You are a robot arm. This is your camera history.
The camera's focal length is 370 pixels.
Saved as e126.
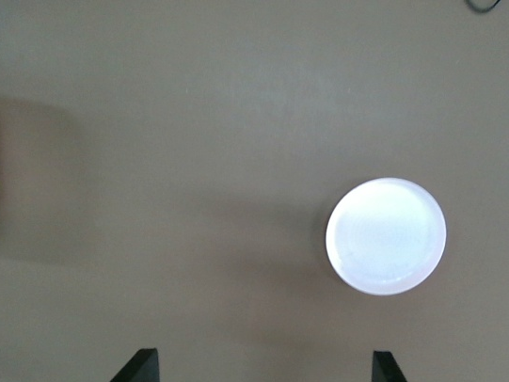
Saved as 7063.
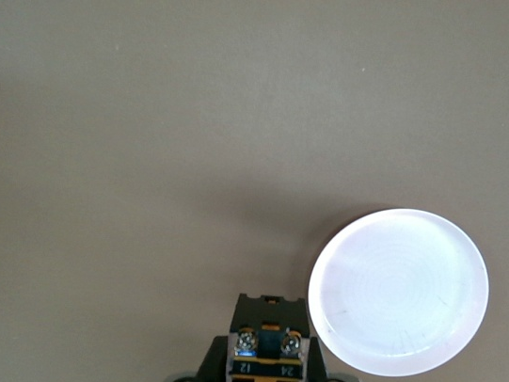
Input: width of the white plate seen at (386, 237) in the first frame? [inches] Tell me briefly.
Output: I'd estimate 7.3 in.
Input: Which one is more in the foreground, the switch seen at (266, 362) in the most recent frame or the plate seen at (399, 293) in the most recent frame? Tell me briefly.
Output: I'd say the switch.
